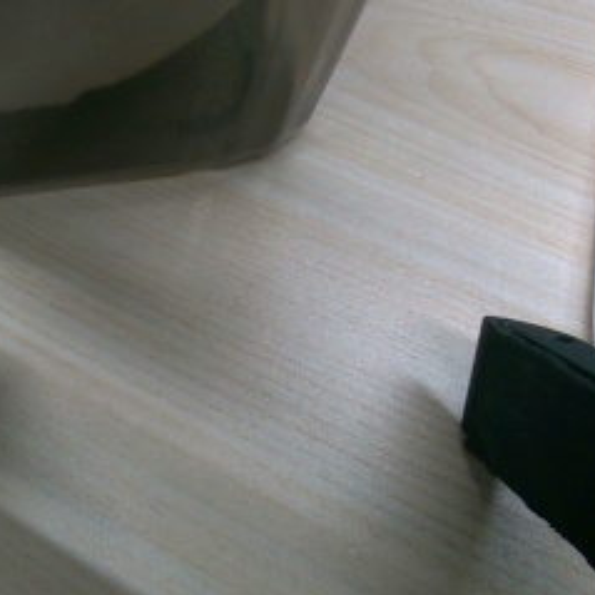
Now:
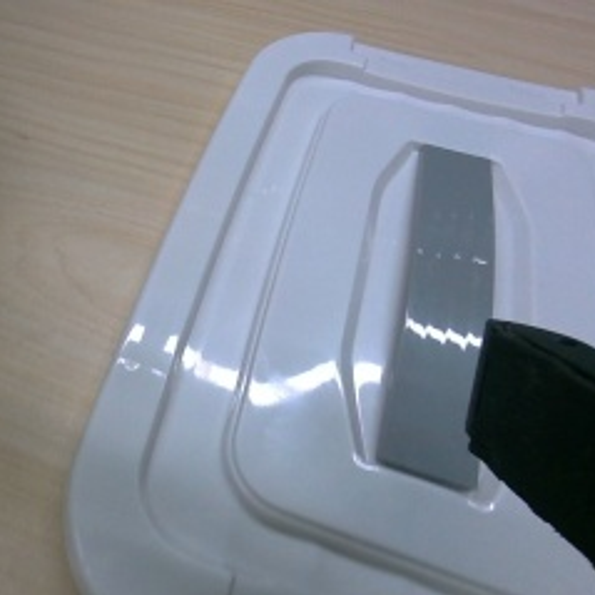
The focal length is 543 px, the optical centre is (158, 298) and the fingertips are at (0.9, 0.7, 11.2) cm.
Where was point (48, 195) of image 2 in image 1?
[444, 7]
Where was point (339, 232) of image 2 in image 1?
out of view
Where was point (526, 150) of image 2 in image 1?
out of view
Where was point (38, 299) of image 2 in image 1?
[470, 124]
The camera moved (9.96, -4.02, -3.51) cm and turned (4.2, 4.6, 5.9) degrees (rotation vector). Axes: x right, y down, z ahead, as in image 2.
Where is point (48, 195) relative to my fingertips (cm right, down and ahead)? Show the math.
Same point in image 1: (444, 7)
Lens distortion: small
With the camera's turn undone = (444, 7) rotated by (-4.2, -4.6, -5.9) degrees = (355, 42)
Disparity in x = 355 - 48 = 307 px
Pixels from centre = 355 - 158 = 197 px
Depth = (focal length × move right - pixels from centre × move ahead) / disparity = (543 × 9.96 - 197 × (-3.51)) / 307 = (5408.28 - (-691.47)) / 307 = 6099.75 / 307 = 19.9 cm
Right of the camera = (x - centre x) × depth / focal length = (48 - 158) × 19.9 / 543 = -4.0 cm
Down from the camera = (y - centre y) × depth / focal length = (195 - 298) × 19.9 / 543 = -3.8 cm
From the fingertips = (right, down, depth) - fingertips = (-4.0, -3.8, 19.9) - (0.9, 0.7, 11.2) = (-4.9, -4.5, 8.7) cm
If I closed now, would that point be between the fingertips? no
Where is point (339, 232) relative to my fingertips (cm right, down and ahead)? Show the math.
Same point in image 1: out of view, so can't triangulate
Estimated depth ≈ 18.4 cm
Right of the camera = (x - centre x) × depth / focal length = (339 - 158) × 18.4 / 543 = 6.1 cm
Down from the camera = (y - centre y) × depth / focal length = (232 - 298) × 18.4 / 543 = -2.2 cm
From the fingertips = (right, down, depth) - fingertips = (6.1, -2.2, 18.4) - (0.9, 0.7, 11.2) = (5.2, -2.9, 7.2) cm
If I closed now, would that point be between the fingertips? no
